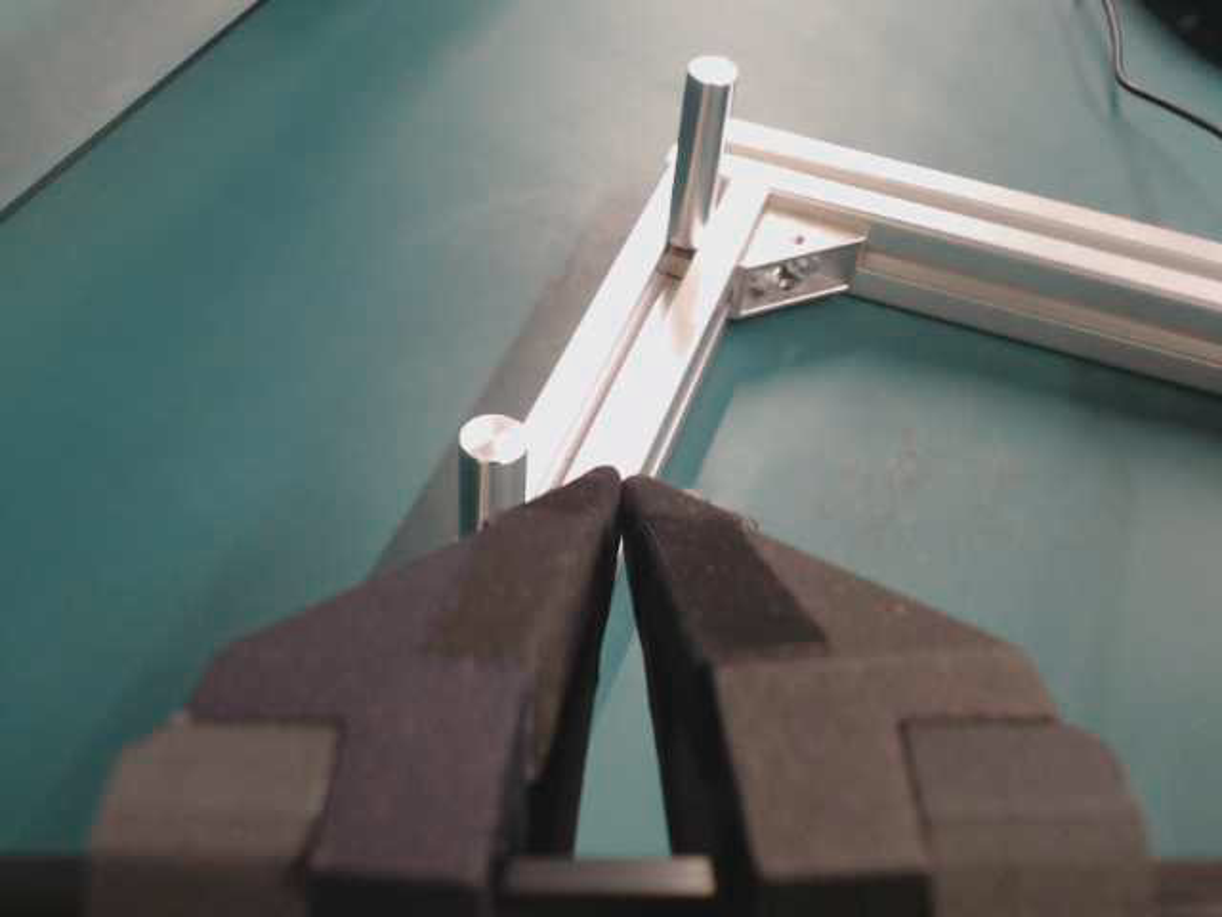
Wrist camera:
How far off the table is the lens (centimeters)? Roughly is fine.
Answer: The camera is at 23 cm.
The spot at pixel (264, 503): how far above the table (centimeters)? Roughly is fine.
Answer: It's 0 cm up.
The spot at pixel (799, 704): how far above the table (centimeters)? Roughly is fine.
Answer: Its height is 18 cm.
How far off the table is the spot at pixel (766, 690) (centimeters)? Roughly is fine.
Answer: Its height is 18 cm.
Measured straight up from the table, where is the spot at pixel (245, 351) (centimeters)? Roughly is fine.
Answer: It's 0 cm up.
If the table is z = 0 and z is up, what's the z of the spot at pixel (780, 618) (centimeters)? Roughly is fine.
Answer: It's 17 cm up.
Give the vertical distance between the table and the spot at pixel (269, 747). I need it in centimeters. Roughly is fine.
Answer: Its height is 18 cm.
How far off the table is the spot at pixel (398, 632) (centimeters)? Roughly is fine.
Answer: Its height is 17 cm.
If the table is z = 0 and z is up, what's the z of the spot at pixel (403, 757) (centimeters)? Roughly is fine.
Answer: Its height is 18 cm.
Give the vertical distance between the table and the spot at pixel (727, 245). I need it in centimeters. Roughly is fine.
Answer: Its height is 3 cm.
